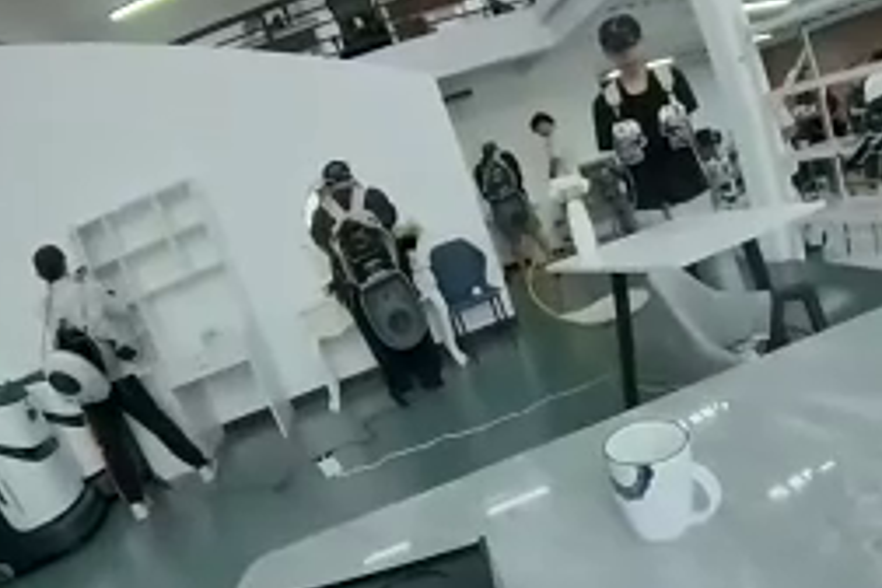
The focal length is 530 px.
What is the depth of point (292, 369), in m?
4.00
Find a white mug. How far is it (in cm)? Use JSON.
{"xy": [663, 477], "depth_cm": 42.7}
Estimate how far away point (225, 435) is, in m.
4.03
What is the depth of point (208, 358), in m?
3.63
